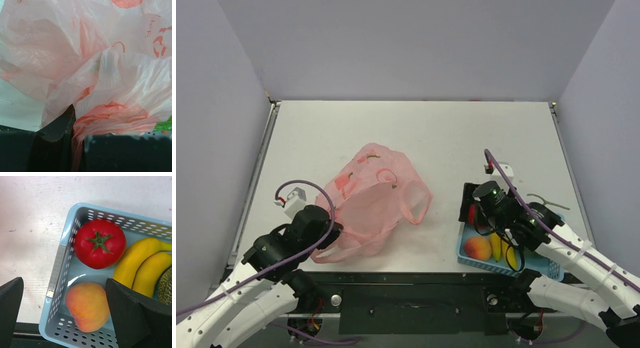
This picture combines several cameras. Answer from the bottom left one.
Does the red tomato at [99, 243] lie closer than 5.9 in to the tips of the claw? yes
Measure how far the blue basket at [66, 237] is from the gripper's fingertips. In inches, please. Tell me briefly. About 3.5 in.
